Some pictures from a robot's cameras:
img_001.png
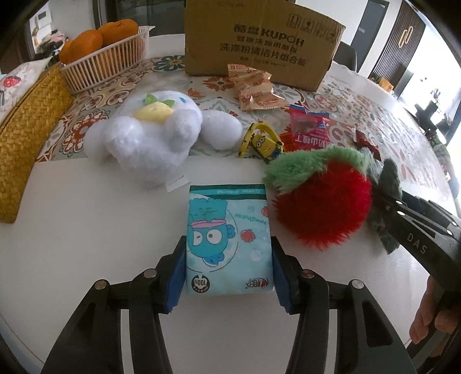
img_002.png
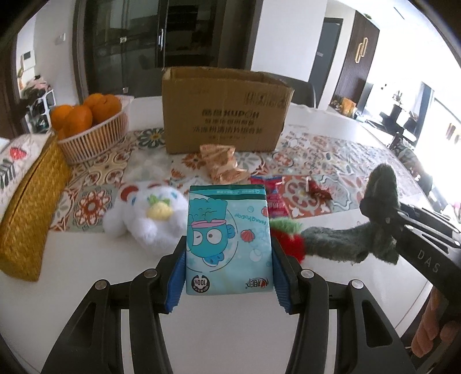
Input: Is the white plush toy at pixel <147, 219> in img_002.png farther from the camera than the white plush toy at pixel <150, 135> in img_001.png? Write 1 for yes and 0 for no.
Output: 1
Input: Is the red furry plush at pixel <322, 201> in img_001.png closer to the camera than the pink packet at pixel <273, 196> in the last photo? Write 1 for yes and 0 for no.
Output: 1
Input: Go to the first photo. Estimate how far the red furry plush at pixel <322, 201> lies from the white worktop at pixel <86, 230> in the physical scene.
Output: 18.2 cm
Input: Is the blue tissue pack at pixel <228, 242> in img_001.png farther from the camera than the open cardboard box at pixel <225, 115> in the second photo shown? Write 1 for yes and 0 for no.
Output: 0
